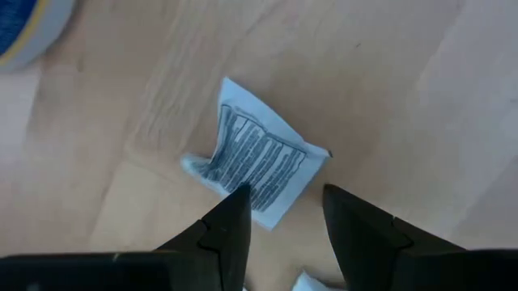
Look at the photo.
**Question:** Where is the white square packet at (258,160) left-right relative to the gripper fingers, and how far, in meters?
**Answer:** left by 0.011 m

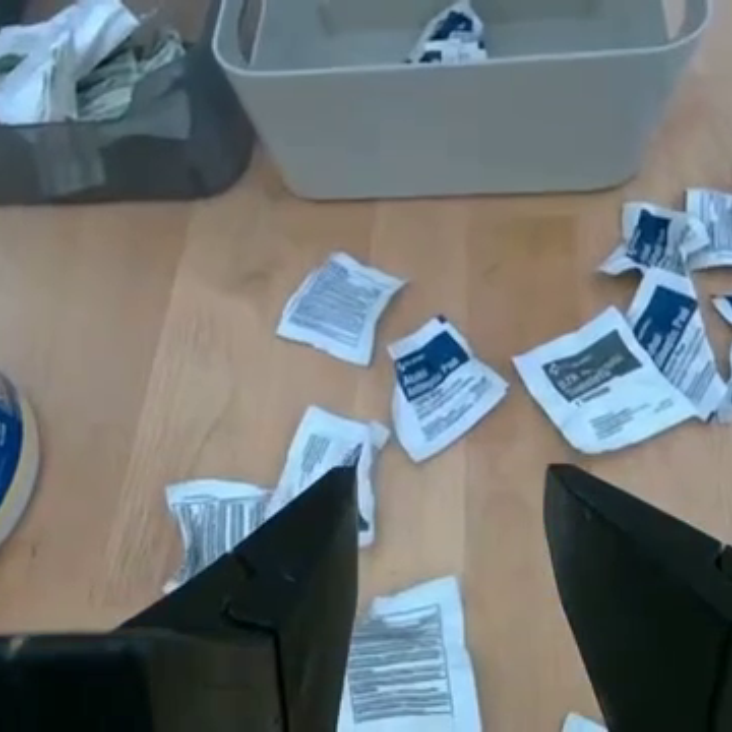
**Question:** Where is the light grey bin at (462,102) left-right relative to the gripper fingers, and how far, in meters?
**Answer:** right by 0.019 m

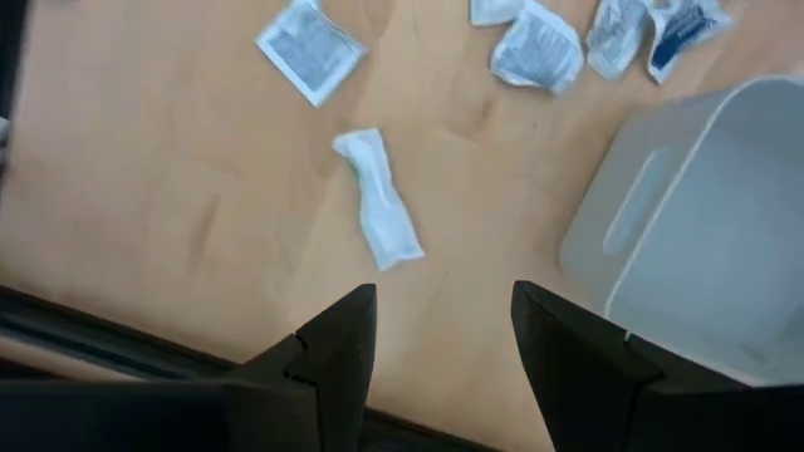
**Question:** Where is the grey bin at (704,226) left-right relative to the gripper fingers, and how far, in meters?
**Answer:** right by 0.189 m

